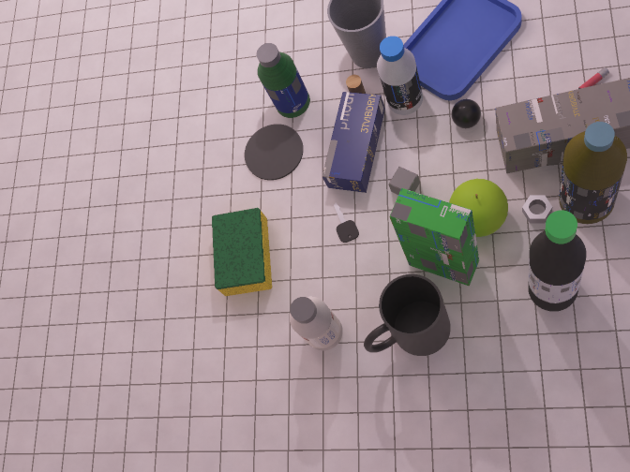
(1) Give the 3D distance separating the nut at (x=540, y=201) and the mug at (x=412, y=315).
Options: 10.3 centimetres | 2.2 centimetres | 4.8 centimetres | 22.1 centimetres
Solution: 22.1 centimetres
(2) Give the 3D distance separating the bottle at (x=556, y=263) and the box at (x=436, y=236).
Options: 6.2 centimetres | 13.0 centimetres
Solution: 13.0 centimetres
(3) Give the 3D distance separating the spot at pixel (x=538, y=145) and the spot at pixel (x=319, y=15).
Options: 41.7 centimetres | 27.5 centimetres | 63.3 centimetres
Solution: 41.7 centimetres
